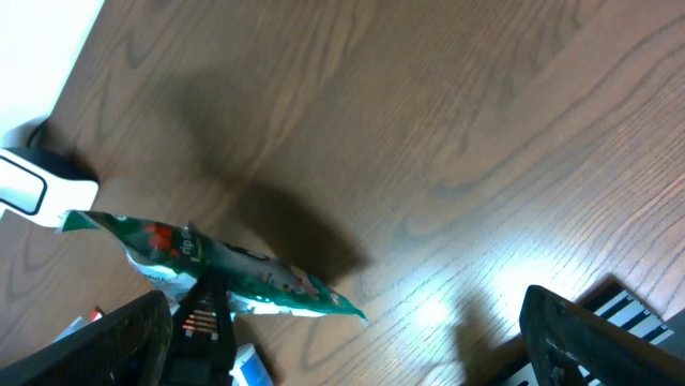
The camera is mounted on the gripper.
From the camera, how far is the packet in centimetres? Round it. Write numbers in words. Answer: thirty centimetres
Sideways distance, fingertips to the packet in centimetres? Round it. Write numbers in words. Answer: left: fifteen centimetres
